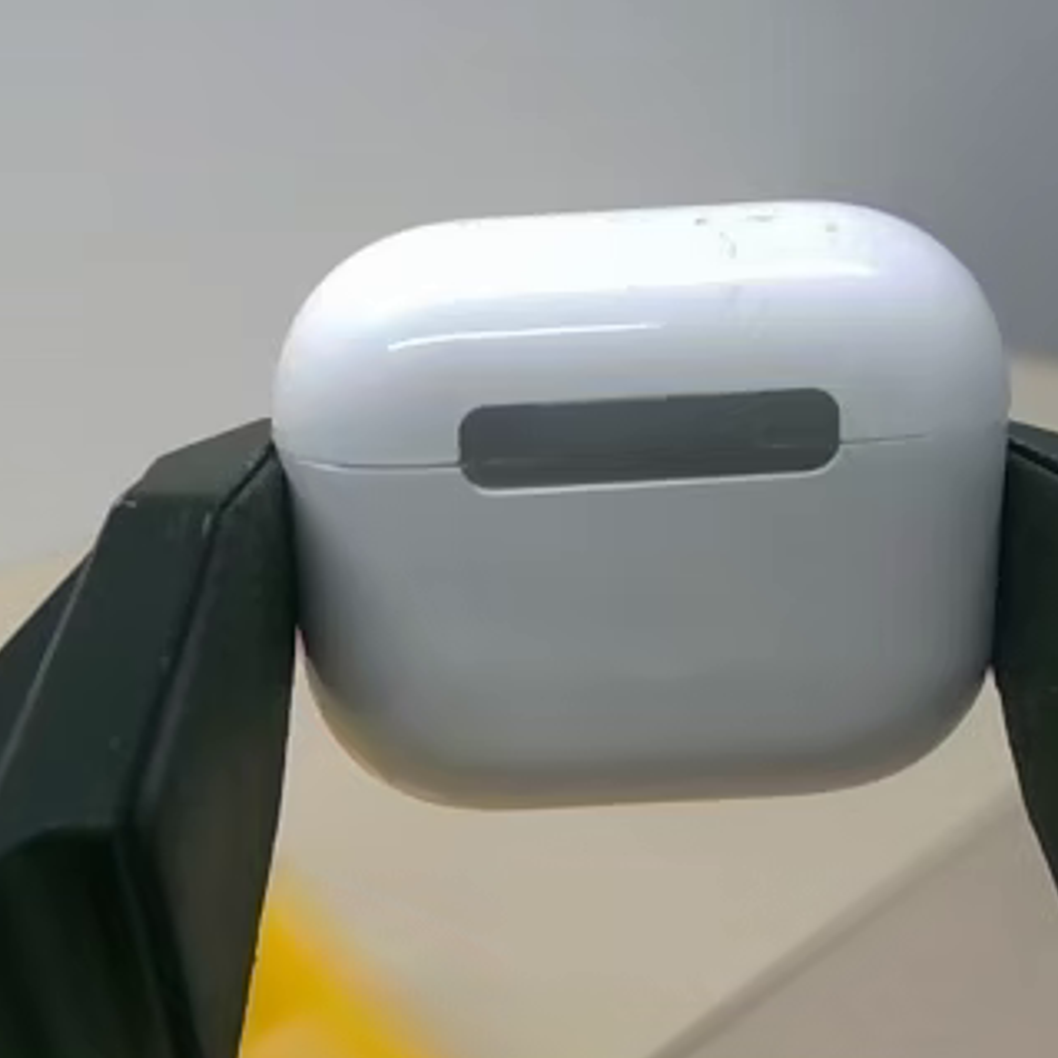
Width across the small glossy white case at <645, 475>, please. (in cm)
The breadth of the small glossy white case at <645, 475> is about 4.7cm.
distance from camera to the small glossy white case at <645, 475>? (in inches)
The estimated depth of the small glossy white case at <645, 475> from the camera is 3.3in.
